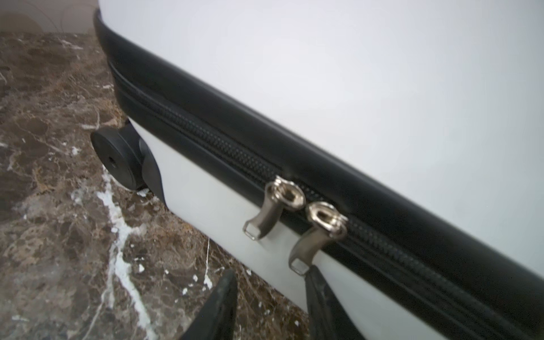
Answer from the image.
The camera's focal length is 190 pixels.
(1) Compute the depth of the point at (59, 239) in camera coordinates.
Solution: 14.9 cm
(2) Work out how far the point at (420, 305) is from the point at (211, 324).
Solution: 8.3 cm
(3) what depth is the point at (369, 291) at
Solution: 8.6 cm
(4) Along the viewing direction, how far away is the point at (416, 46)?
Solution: 4.9 cm
